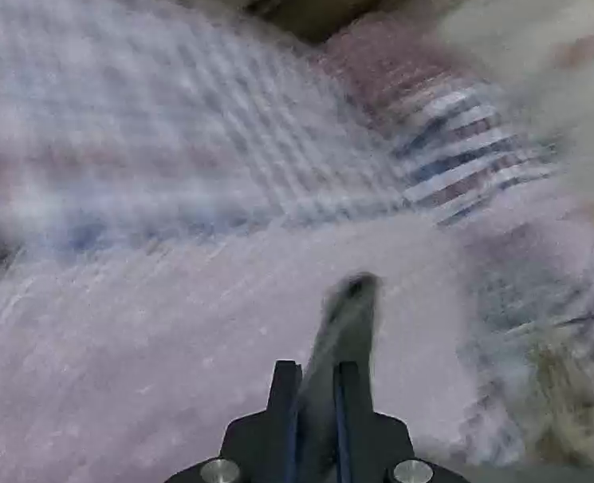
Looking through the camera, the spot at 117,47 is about 31.6cm away.
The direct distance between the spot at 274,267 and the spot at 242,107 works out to 20.4cm.
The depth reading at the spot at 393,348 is 41.1cm.
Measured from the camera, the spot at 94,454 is 15.3cm away.
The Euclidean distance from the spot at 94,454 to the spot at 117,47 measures 27.5cm.
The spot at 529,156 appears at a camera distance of 95.5cm.
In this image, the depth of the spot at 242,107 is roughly 45.4cm.
